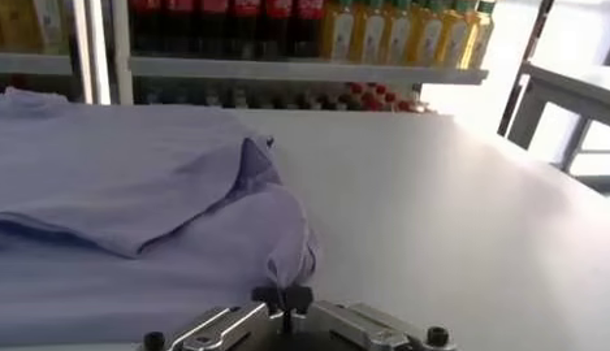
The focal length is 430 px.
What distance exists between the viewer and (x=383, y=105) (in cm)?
123.0

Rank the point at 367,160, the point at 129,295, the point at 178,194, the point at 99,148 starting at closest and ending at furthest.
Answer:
the point at 129,295 → the point at 178,194 → the point at 99,148 → the point at 367,160

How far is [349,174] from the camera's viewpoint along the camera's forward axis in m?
0.365

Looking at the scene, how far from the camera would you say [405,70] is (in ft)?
3.487

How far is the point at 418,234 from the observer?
0.971ft

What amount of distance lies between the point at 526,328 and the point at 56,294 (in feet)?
0.794

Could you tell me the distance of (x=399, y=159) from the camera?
40.7 cm

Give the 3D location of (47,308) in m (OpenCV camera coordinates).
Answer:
(-0.121, 0.062, 0.187)

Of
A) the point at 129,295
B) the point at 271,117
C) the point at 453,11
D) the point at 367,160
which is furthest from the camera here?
the point at 453,11

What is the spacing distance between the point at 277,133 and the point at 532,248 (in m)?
0.241

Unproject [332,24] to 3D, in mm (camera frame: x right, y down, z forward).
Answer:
(60, -344, 997)

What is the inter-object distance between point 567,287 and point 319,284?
0.506 ft

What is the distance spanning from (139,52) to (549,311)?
895mm

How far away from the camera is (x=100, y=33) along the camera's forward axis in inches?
30.23

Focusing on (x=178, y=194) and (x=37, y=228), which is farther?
(x=178, y=194)

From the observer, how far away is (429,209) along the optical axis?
0.330 meters

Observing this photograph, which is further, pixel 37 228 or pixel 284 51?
pixel 284 51

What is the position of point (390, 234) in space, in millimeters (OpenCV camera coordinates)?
(57, 40, 291)

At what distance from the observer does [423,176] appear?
0.381m

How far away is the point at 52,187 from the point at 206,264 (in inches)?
5.07

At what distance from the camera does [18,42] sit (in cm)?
84.3

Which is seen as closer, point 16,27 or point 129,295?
point 129,295

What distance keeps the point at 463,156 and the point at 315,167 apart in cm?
16.0
